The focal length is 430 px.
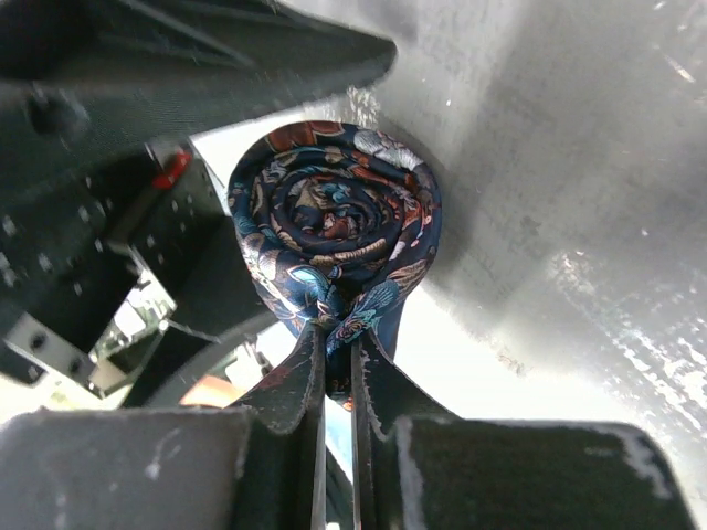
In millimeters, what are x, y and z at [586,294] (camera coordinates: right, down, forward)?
(60, 7, 110)

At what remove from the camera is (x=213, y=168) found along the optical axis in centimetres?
40.5

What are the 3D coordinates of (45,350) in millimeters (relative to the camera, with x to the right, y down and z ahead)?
(-94, 25, 131)

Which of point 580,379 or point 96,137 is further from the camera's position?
point 580,379

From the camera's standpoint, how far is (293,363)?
101 mm

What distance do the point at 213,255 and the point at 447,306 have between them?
104 mm

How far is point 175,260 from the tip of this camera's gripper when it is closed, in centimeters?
7.7

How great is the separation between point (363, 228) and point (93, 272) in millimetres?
95

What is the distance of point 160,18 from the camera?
10.5cm

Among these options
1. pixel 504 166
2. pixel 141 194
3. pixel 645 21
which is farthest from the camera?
pixel 141 194

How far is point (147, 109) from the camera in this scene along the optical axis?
0.09 metres

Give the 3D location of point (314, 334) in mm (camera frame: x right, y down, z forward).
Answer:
(-11, 18, 121)

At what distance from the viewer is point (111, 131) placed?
92 millimetres

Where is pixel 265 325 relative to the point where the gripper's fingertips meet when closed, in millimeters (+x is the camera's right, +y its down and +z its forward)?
(-33, 3, 30)

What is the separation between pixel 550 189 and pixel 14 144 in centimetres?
11.4

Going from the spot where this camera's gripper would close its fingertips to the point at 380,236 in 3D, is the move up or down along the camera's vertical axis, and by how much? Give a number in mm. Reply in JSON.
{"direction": "up", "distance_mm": 29}

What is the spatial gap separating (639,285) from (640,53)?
49 millimetres

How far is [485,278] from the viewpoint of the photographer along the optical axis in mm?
143

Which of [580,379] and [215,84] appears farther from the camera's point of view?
[580,379]

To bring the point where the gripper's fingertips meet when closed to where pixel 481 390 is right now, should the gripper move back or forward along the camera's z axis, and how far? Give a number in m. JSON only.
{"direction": "forward", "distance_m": 0.037}

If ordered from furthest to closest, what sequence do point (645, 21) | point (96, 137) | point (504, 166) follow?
point (504, 166) > point (96, 137) > point (645, 21)

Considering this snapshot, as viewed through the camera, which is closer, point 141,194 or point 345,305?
point 345,305

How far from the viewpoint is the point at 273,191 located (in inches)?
5.29

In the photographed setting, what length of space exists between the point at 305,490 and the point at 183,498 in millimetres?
30

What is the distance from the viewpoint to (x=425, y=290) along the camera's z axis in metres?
0.18

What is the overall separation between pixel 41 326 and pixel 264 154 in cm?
8.5

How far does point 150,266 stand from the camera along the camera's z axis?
0.16m
